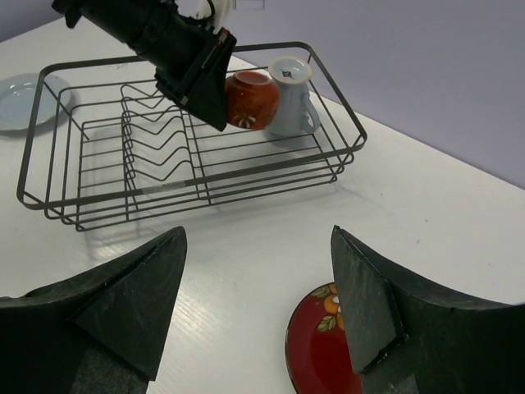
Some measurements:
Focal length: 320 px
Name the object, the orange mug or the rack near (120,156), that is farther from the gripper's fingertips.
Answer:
rack
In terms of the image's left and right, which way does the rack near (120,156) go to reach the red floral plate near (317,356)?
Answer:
right
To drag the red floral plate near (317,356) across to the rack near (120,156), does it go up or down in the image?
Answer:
up
